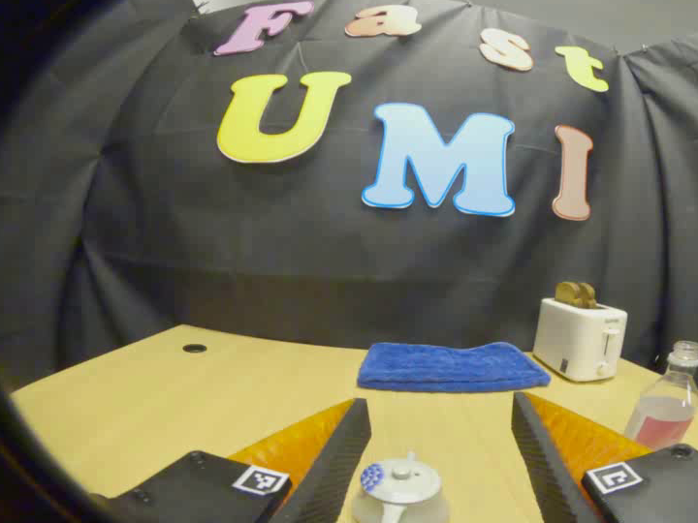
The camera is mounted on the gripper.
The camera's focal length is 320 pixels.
Input: Work out how far the surface at (x=266, y=279) is from the camera's viewpoint.
Output: ~753 millimeters
Input: How far off is the surface at (x=254, y=123) from whoever took this picture?
Output: ~718 millimeters
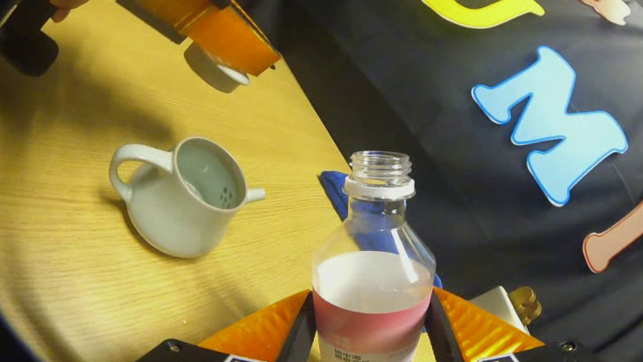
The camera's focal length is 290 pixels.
Input: Work out how far the surface at (x=568, y=94) is from the camera's viewpoint.
Output: ~407 millimeters
Input: How far off is the surface at (x=430, y=93) from whoever took this picture?
Output: ~544 millimeters
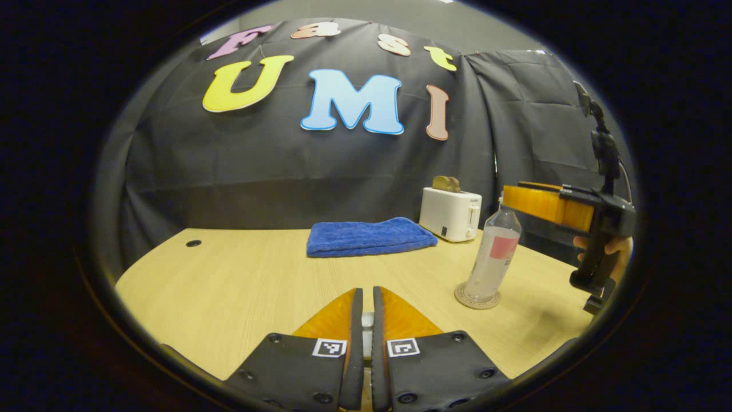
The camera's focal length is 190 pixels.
Input: Work out how far the teapot lid at (x=367, y=320) is from the camera's viewpoint.
Output: ~95 millimeters
Input: How far off is the surface at (x=224, y=161) from whoever took this picture?
Output: ~462 millimeters
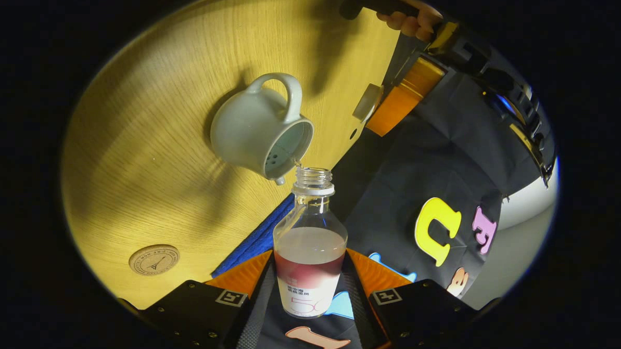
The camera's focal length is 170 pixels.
Input: Work out how far the surface at (x=213, y=285) is from the camera's viewpoint.
Output: ~65 millimeters
Input: How far off is the surface at (x=343, y=294) from whoever took this picture?
Output: ~409 millimeters
